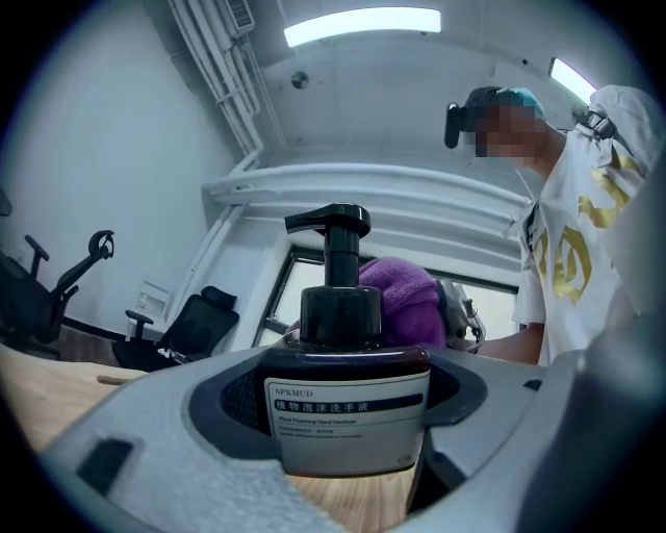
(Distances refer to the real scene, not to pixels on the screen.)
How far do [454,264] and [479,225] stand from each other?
0.377 meters

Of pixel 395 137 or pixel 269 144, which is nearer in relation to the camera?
pixel 395 137

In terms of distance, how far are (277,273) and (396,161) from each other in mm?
1792

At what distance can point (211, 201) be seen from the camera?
1.571 m

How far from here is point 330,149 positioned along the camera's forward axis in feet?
5.911

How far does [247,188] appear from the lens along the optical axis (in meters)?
1.427

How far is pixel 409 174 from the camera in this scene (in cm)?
85.3

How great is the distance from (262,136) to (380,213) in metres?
2.095

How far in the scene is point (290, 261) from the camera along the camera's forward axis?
5.396 ft

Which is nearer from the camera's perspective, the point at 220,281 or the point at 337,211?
the point at 337,211

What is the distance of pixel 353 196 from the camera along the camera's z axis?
44.91 inches

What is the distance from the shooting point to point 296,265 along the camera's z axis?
1.673 m

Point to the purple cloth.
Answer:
(401, 303)

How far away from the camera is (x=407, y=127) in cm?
135.2

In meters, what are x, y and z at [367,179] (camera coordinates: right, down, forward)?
(0.203, -0.614, 1.016)

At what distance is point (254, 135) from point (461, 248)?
2458mm

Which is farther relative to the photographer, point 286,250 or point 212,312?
point 286,250

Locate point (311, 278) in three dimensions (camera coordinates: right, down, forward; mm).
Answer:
(-276, 117, 1584)

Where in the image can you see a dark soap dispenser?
(346, 359)
